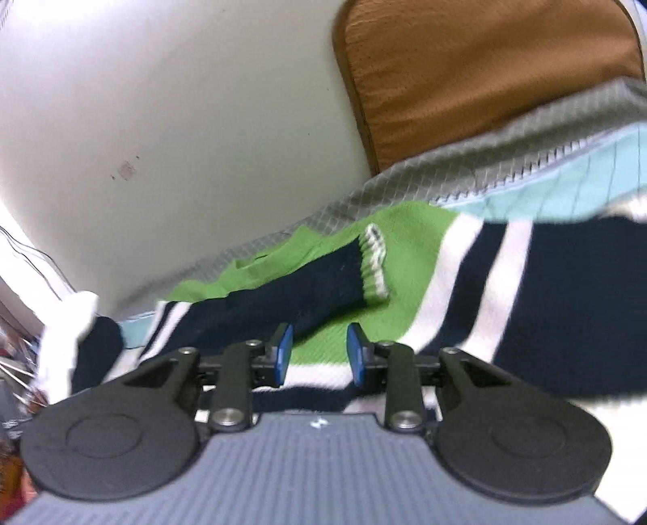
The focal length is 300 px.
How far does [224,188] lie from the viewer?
41.6cm

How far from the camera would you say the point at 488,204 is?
24.8 cm

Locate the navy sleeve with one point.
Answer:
(299, 287)

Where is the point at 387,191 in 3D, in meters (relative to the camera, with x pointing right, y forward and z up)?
(0.066, 0.349, 0.104)

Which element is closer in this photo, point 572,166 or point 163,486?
point 163,486

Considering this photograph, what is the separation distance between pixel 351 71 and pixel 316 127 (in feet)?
0.279

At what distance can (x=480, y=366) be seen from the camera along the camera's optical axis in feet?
0.272

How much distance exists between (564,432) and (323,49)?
35.9 cm

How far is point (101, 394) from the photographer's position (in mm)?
56

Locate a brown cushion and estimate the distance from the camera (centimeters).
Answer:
[485, 76], 23.2 centimeters

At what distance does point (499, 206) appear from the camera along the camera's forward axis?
9.37 inches

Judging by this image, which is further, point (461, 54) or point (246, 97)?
point (246, 97)

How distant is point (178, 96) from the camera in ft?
1.020

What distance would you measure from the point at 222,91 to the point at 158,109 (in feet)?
0.352

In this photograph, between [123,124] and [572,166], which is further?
[123,124]

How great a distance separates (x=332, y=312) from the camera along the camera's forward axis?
8.86 inches

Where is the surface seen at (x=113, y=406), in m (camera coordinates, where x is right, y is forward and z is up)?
(-0.052, 0.053, -0.030)

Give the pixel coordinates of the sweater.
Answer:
(477, 299)

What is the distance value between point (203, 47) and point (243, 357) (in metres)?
0.371

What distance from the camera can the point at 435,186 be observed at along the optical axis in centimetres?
30.6
